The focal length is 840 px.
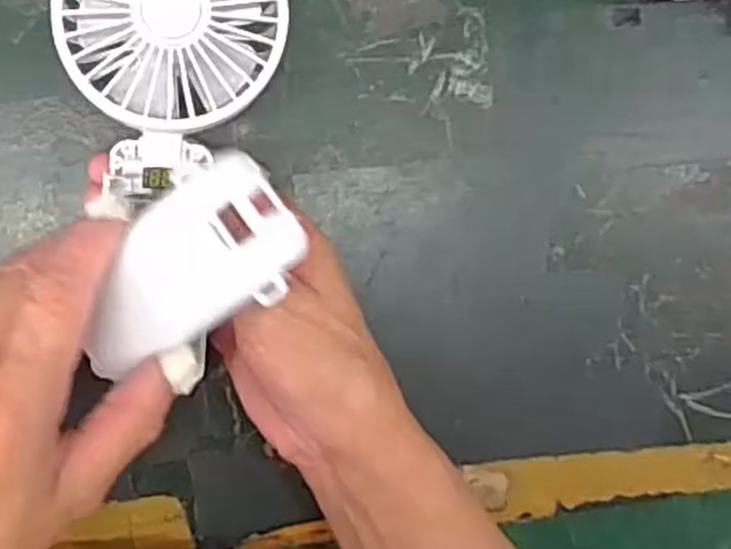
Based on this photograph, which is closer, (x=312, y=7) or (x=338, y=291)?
(x=338, y=291)

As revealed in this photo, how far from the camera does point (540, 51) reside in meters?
0.385

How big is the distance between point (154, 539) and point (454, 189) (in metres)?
0.201

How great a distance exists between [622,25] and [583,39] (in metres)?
0.018

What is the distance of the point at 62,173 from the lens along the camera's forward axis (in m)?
0.343

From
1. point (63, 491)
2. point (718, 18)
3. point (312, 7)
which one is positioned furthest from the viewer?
point (718, 18)

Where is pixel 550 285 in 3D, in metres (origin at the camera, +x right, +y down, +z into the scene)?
(0.081, 0.004, 0.395)

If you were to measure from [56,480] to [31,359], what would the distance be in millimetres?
46

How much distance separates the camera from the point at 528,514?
405 millimetres

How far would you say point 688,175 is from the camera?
405mm

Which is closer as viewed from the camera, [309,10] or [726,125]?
[309,10]

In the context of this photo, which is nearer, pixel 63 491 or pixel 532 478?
pixel 63 491

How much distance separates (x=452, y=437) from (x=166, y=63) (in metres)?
0.204

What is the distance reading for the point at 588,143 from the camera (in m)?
0.394

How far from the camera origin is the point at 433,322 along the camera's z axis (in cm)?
38.3

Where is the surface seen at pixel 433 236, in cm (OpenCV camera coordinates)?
(2.9, -1.7, 38.1)

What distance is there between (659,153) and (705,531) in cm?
99.7

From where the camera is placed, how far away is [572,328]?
399 millimetres

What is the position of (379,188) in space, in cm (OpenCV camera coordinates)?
(0.6, -3.8, 37.4)

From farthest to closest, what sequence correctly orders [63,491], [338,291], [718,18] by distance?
[718,18] > [338,291] > [63,491]

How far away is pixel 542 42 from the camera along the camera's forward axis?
15.17 inches

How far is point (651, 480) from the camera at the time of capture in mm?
417

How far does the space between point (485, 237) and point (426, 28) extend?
96 mm
